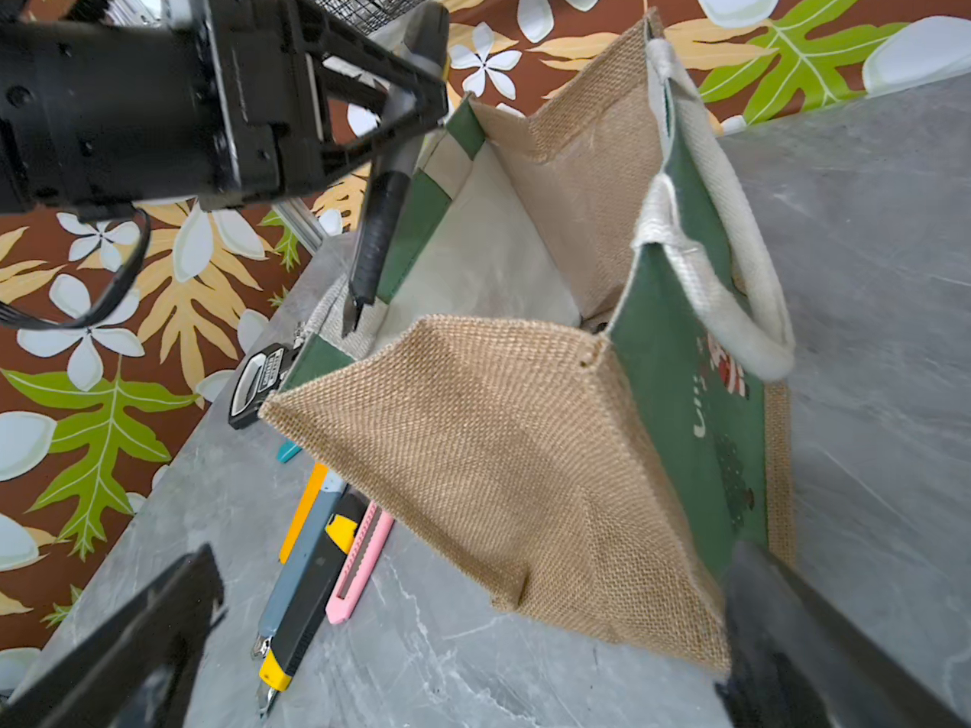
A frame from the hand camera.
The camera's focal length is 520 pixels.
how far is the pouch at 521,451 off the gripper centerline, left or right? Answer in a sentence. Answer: The left-right offset of the pouch at 521,451 with respect to the end effector is 2.7 cm right.
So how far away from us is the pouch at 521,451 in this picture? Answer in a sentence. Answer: From where the picture was taken, the pouch at 521,451 is about 23.6 cm away.
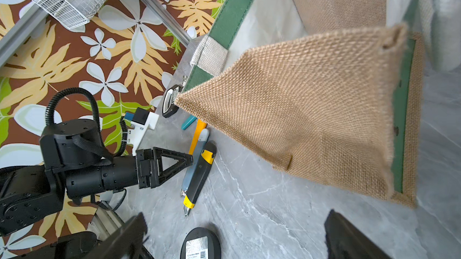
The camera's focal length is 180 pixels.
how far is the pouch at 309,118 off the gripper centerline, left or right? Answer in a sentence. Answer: The left-right offset of the pouch at 309,118 with respect to the end effector is 8.6 cm right.
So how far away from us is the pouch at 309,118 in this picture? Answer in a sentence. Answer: From where the picture was taken, the pouch at 309,118 is about 20.3 cm away.
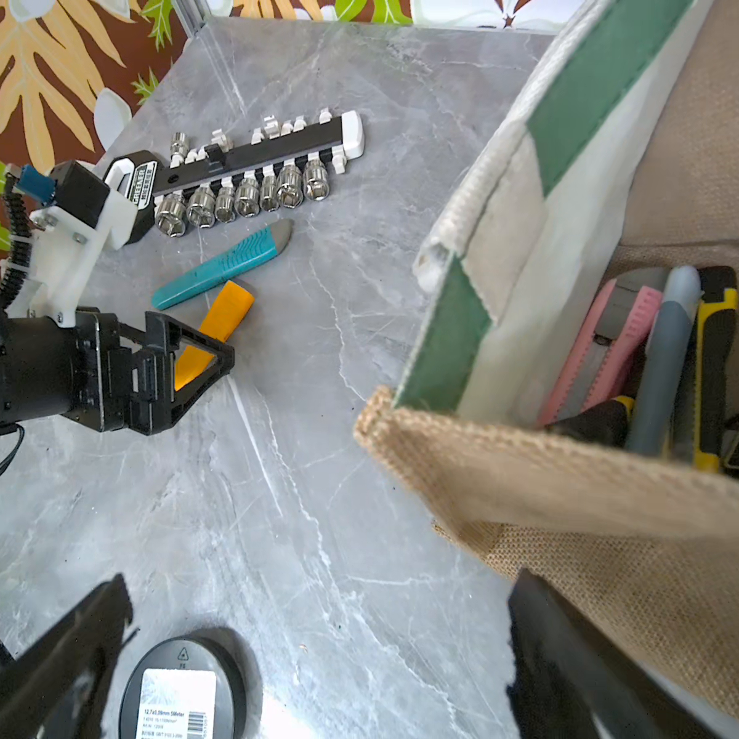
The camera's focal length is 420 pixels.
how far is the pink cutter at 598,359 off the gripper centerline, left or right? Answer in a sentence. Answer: The left-right offset of the pink cutter at 598,359 with respect to the end effector is 18.5 cm right.
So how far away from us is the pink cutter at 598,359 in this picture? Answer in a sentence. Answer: From where the picture was taken, the pink cutter at 598,359 is about 26.8 cm away.
